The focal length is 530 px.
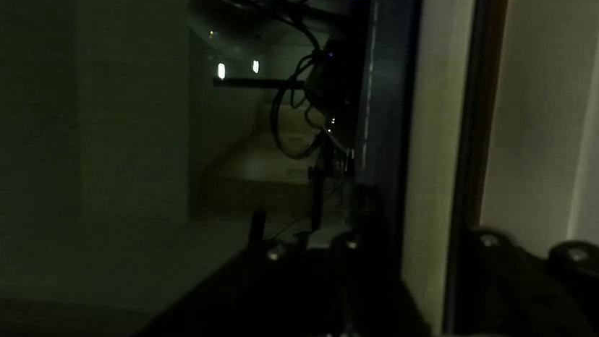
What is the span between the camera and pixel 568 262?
12.2 cm

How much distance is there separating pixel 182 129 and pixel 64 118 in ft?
2.888

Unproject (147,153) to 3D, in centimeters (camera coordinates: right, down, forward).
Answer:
(-120.9, -11.9, 424.0)

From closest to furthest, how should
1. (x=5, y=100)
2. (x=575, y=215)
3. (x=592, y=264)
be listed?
1. (x=592, y=264)
2. (x=575, y=215)
3. (x=5, y=100)

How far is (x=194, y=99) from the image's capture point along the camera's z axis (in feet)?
13.922

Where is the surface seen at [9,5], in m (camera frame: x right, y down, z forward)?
(-1.881, -1.058, 3.449)

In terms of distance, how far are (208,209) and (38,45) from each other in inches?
73.04

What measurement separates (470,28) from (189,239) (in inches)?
162.31

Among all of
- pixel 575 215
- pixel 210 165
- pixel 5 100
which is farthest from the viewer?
pixel 210 165

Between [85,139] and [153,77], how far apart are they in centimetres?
74.4

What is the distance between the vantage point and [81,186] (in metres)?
4.280

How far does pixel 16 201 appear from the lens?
3636 millimetres

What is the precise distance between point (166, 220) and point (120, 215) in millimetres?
365

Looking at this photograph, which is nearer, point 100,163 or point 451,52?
point 451,52

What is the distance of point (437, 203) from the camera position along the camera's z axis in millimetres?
131

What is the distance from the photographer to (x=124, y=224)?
423.4cm

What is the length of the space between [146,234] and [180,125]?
0.891 meters

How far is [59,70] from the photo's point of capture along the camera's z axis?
3969mm

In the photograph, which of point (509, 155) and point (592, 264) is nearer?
point (592, 264)

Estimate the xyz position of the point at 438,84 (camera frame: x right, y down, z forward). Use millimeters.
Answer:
(33, -20, 127)

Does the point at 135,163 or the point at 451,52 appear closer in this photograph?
the point at 451,52

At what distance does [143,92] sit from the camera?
4.163 metres

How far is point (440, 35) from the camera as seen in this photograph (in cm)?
12.6
